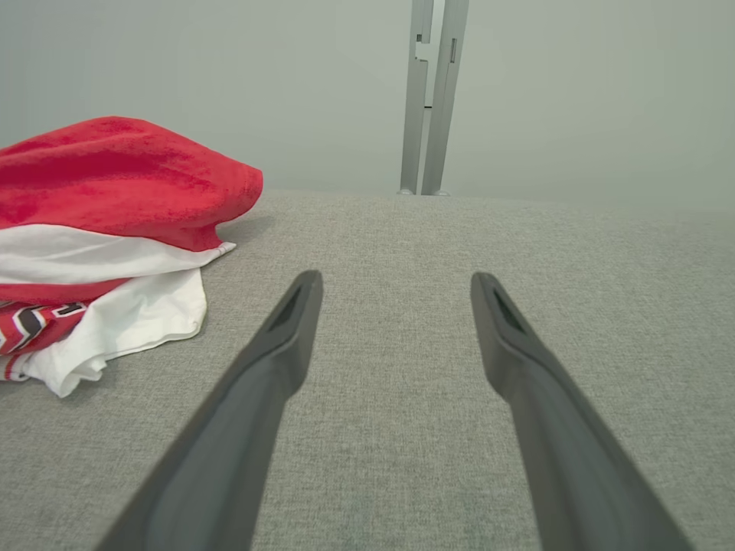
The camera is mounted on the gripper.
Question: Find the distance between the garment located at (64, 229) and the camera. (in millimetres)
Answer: It's about 216 millimetres away.

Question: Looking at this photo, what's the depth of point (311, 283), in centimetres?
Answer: Maybe 9.8 centimetres.

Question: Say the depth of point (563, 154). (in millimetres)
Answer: Maybe 670 millimetres.

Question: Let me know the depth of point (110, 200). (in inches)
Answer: Close to 9.4 inches.

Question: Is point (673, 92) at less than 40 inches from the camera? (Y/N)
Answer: Y.

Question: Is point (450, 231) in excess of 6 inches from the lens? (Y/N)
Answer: Y.

